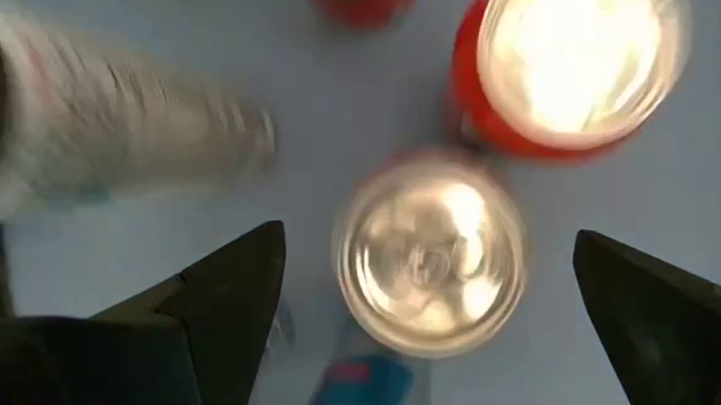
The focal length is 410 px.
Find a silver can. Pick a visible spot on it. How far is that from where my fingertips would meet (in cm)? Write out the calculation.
Where the fingertips would meet: at (435, 249), depth: about 10.9 cm
Silver can: at (428, 249), depth: about 11.5 cm
Forward = object depth - fingertip depth = 11.5 - 10.9 = 0.6 cm
Right of the fingertips: about -0.1 cm
Down from the fingertips: about 0.1 cm
Total distance = sqrt(forward^2 + right^2 + down^2) = sqrt(0.6^2 + (-0.1)^2 + 0.1^2) = 0.6 cm
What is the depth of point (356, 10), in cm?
21.6
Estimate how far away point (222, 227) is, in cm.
24.9
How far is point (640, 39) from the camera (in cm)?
10.8
